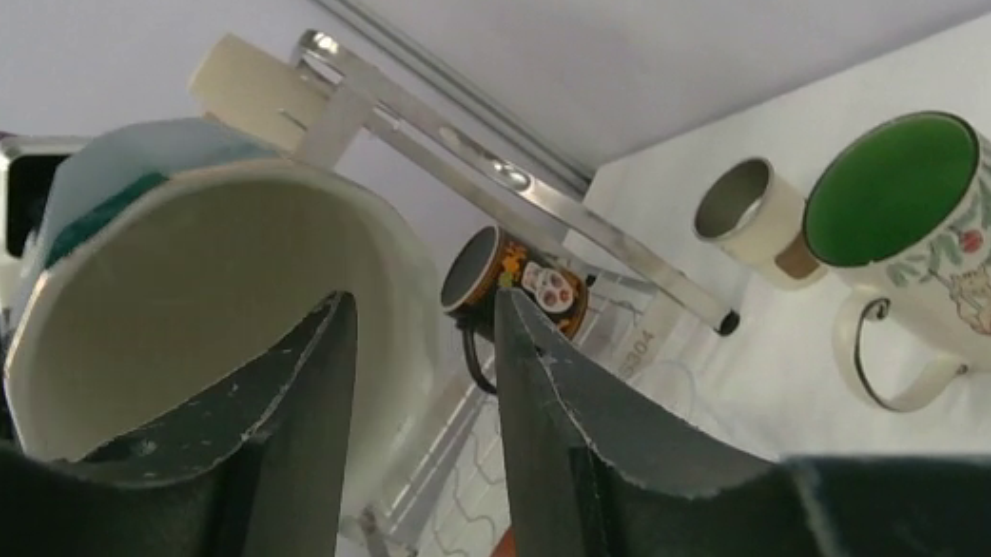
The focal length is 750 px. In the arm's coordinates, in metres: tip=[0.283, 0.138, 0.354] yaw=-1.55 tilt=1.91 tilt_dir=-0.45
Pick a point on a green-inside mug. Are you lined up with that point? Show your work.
Green-inside mug: pixel (965, 261)
Where the gripper would land if it went straight down: (424, 303)
Offset right in the picture ≈ 0.108 m
Offset up in the picture ≈ 0.191 m
Picture right, in the arm's axes = (cos(yaw), sin(yaw)) = (cos(-1.55), sin(-1.55)) = (0.021, -1.000)
Picture up, in the arm's axes = (-sin(yaw), cos(yaw)) = (1.000, 0.021)
Move = offset right × picture right + offset up × picture up = 0.108 × (0.021, -1.000) + 0.191 × (1.000, 0.021) = (0.193, -0.104) m
New position = tip + move = (0.283, 0.138) + (0.193, -0.104) = (0.476, 0.034) m
Distance to move = √(0.193² + (-0.104)²) = 0.219 m
Lined up (within 0.02 m)? 0.219 ≥ 0.02, so no
